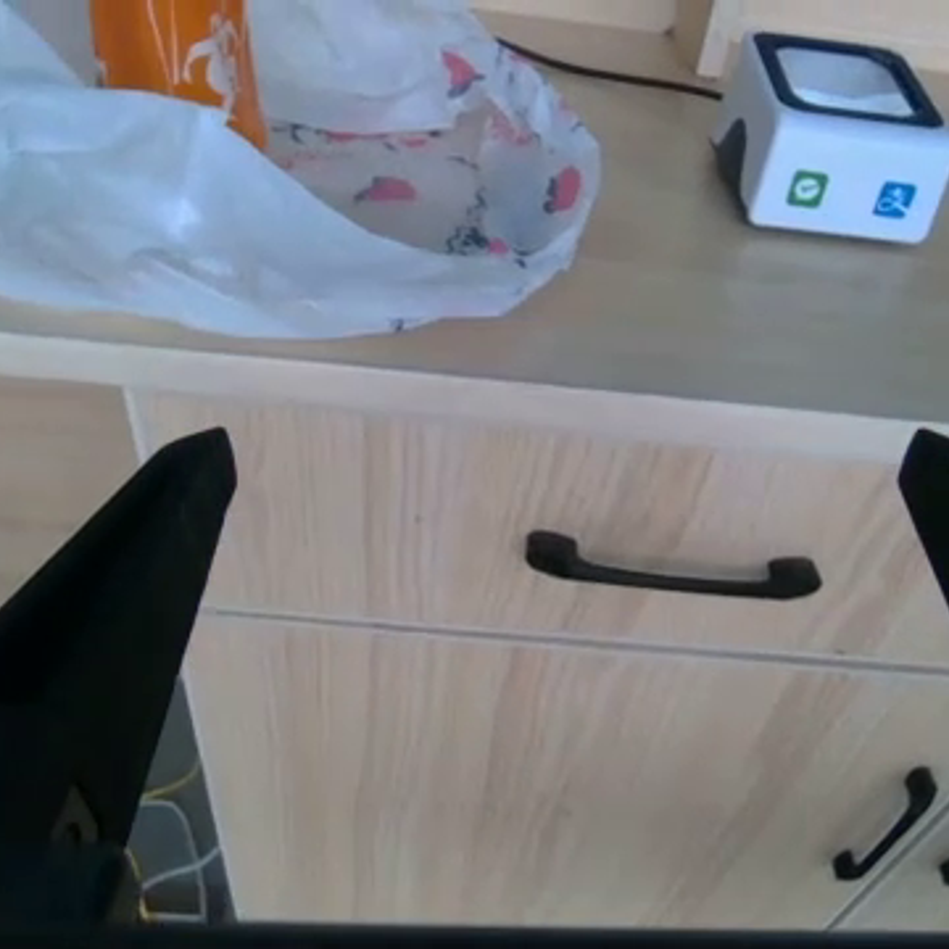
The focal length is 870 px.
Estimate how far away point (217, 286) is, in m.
0.28
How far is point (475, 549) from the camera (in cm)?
37.0
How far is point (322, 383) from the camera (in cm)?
30.9
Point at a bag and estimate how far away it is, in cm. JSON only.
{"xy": [98, 201], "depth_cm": 24.6}
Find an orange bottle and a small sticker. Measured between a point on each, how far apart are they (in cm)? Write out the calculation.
Orange bottle: pixel (175, 48), depth ~ 34.1 cm
Small sticker: pixel (807, 193), depth ~ 42.4 cm
Gap in the image plane ~ 27.8 cm
Depth gap = 42.4 - 34.1 = 8.3 cm
Total distance = sqrt(gap in the image plane**2 + depth gap**2) = sqrt(27.8**2 + 8.3**2) = 29.0 cm
